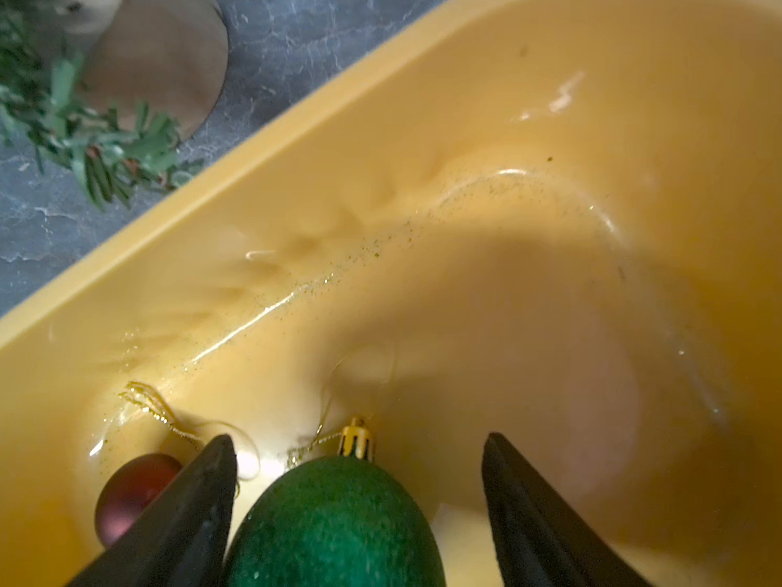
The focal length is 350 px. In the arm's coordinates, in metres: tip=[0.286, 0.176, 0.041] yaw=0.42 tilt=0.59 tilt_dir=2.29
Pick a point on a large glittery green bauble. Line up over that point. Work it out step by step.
Large glittery green bauble: pixel (336, 526)
Spot straight below the gripper: (364, 464)
Error right in the image ≈ -0.001 m
Error up in the image ≈ -0.002 m
Image right, in the arm's axes = (cos(yaw), sin(yaw)) = (cos(0.42), sin(0.42)) = (0.913, 0.408)
Image up, in the arm's axes = (-sin(yaw), cos(yaw)) = (-0.408, 0.913)
Move = error right × image right + error up × image up = -0.001 × (0.913, 0.408) + (-0.002) × (-0.408, 0.913) = (0.000, -0.002) m
Goal = tip + move = (0.286, 0.176) + (0.000, -0.002) = (0.286, 0.174) m
Distance to move = √(0.000² + (-0.002)²) = 0.002 m
Lined up before moving (within 0.02 m)? 0.002 < 0.02, so yes
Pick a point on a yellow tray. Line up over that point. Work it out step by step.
Yellow tray: pixel (546, 235)
Spot straight below the gripper: (364, 464)
Error right in the image ≈ 0.056 m
Error up in the image ≈ 0.062 m
Image right, in the arm's axes = (cos(yaw), sin(yaw)) = (cos(0.42), sin(0.42)) = (0.913, 0.408)
Image up, in the arm's axes = (-sin(yaw), cos(yaw)) = (-0.408, 0.913)
Move = error right × image right + error up × image up = 0.056 × (0.913, 0.408) + 0.062 × (-0.408, 0.913) = (0.026, 0.079) m
Goal = tip + move = (0.286, 0.176) + (0.026, 0.079) = (0.312, 0.255) m
Distance to move = √(0.026² + 0.079²) = 0.083 m
Lined up before moving (within 0.02 m)? 0.083 ≥ 0.02, so no
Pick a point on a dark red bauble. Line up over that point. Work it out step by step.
Dark red bauble: pixel (140, 480)
Spot straight below the gripper: (364, 464)
Error right in the image ≈ -0.078 m
Error up in the image ≈ -0.015 m
Image right, in the arm's axes = (cos(yaw), sin(yaw)) = (cos(0.42), sin(0.42)) = (0.913, 0.408)
Image up, in the arm's axes = (-sin(yaw), cos(yaw)) = (-0.408, 0.913)
Move = error right × image right + error up × image up = -0.078 × (0.913, 0.408) + (-0.015) × (-0.408, 0.913) = (-0.065, -0.046) m
Goal = tip + move = (0.286, 0.176) + (-0.065, -0.046) = (0.221, 0.130) m
Distance to move = √((-0.065)² + (-0.046)²) = 0.080 m
Lined up before moving (within 0.02 m)? 0.080 ≥ 0.02, so no
